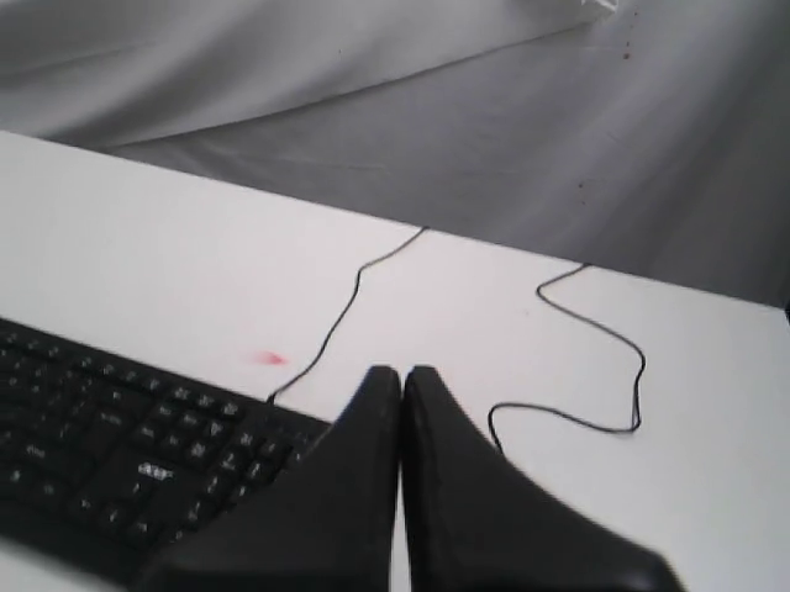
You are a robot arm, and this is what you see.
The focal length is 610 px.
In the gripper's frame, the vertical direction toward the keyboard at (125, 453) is down.
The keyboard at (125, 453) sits 33.3 centimeters from the gripper's fingertips.
